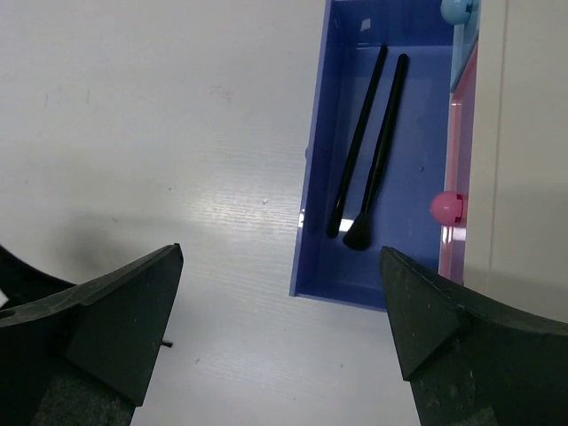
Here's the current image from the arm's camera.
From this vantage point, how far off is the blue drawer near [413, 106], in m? 0.304 meters
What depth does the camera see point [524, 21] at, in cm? 14.6 centimeters
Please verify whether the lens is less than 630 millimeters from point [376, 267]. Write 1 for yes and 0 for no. 1
